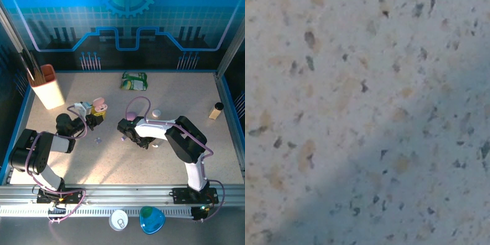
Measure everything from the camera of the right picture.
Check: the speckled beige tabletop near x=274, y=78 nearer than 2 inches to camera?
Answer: nope
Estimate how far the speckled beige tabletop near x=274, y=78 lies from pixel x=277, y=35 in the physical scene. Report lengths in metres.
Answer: 0.007 metres
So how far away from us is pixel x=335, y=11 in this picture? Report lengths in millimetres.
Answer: 83 millimetres
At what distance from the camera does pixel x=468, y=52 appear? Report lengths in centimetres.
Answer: 10.7 centimetres
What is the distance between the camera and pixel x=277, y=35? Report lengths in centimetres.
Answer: 7.7 centimetres
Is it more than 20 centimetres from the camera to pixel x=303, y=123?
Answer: nope
